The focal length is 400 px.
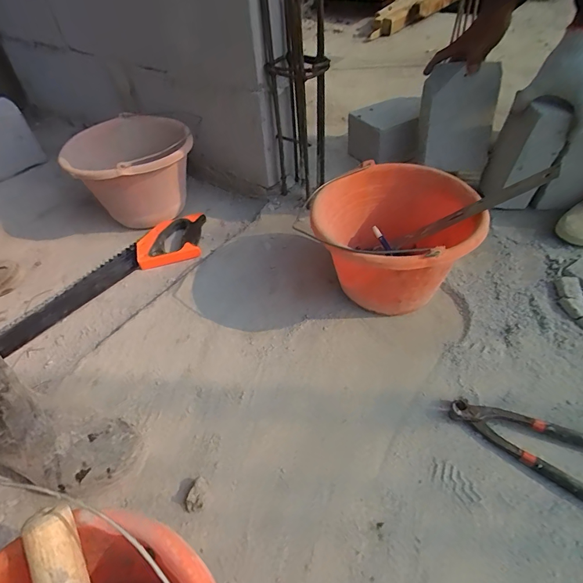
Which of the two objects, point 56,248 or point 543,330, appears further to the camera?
point 56,248

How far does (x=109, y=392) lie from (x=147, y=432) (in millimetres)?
97

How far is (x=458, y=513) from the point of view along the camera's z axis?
443mm

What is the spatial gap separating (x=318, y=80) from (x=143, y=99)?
1.461 feet

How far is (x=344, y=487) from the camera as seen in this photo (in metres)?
0.47

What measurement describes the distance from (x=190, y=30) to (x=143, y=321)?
529 mm

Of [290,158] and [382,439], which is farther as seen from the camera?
[290,158]

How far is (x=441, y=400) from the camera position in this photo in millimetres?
532

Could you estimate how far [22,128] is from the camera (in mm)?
1047

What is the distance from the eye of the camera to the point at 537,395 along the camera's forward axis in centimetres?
52.7

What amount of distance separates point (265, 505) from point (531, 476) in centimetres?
31.1

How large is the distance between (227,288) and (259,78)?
15.44 inches

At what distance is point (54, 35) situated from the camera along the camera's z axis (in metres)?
1.00

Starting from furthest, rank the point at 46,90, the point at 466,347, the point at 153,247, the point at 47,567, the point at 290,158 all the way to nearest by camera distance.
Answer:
the point at 46,90, the point at 290,158, the point at 153,247, the point at 466,347, the point at 47,567

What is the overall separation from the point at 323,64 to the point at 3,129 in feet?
2.83

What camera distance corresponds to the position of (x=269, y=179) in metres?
0.88

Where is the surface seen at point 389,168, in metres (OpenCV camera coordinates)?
(0.162, -0.203, 0.657)

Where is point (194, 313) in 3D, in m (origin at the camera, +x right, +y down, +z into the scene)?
(-0.166, 0.038, 0.681)

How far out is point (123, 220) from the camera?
2.806ft

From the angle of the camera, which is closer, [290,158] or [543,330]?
[543,330]

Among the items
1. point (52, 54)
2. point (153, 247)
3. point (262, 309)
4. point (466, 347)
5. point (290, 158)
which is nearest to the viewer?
point (466, 347)

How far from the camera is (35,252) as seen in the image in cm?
85.2

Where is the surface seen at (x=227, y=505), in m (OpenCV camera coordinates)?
(-0.075, 0.251, 0.467)
